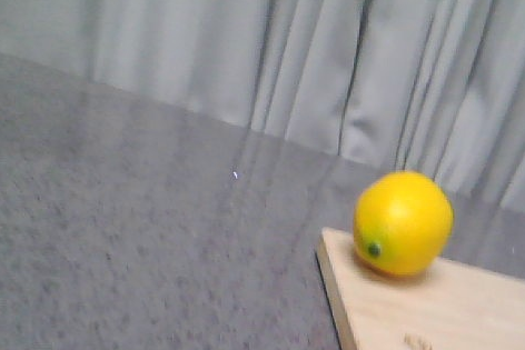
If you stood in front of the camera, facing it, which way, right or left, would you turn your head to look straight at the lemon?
left
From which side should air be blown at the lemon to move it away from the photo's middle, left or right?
left
